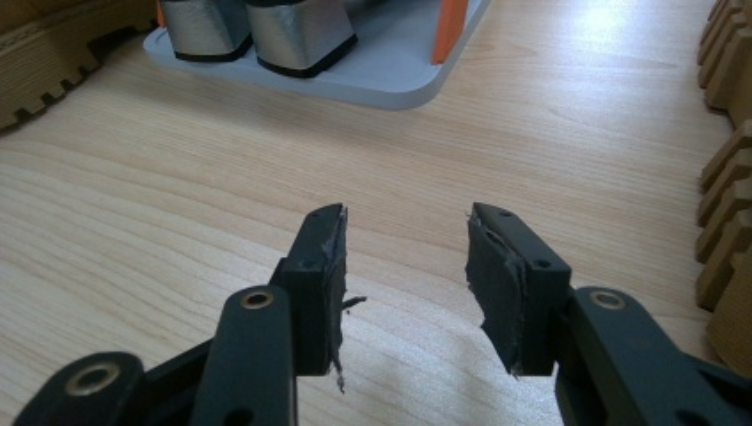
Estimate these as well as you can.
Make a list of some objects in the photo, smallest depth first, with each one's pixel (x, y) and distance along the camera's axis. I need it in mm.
- brown corrugated cardboard piece: [729, 329], 117 mm
- orange plastic part: [453, 38], 225 mm
- gray plastic tray: [389, 68], 231 mm

